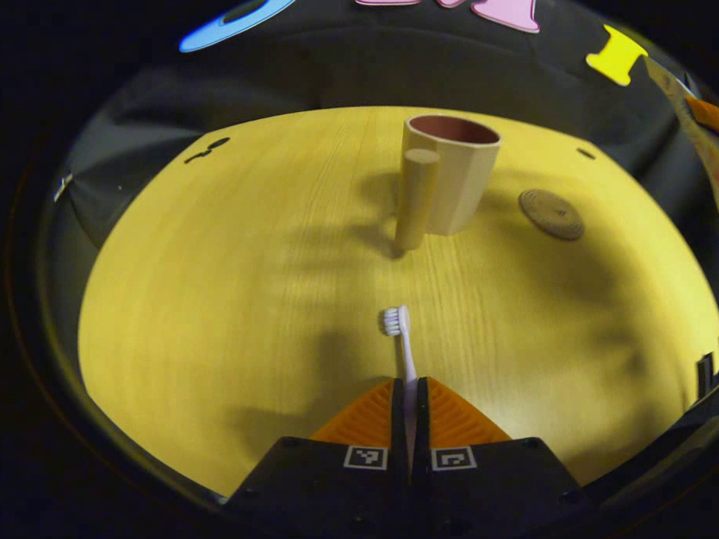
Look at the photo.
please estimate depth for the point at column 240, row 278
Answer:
Its depth is about 20.8 cm.
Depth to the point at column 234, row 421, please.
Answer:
It's about 13.5 cm away.
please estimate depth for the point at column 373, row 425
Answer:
It's about 8.7 cm away.
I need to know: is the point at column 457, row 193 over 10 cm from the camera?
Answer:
Yes.
